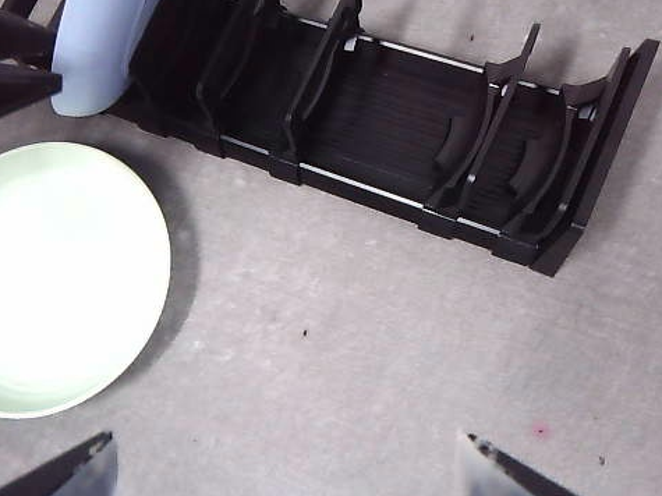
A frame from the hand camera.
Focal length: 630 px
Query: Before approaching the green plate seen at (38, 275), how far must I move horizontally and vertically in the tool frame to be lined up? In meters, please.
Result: 0.191 meters left / 0.059 meters down.
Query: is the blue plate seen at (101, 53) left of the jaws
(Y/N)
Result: Y.
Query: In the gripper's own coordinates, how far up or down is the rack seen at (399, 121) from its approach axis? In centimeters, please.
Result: 4.8 centimeters up.
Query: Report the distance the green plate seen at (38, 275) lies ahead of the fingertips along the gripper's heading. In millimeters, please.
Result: 333 millimeters.
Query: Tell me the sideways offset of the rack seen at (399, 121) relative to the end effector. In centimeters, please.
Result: 7.1 centimeters right.
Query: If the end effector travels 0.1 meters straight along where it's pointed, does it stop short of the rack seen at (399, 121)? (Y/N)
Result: Y.
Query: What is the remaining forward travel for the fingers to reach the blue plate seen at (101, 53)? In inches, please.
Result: 10.1 inches.
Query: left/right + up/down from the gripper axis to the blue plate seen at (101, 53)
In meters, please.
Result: 0.105 meters left / 0.087 meters up.
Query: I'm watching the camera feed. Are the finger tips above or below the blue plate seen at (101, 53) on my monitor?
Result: Below.
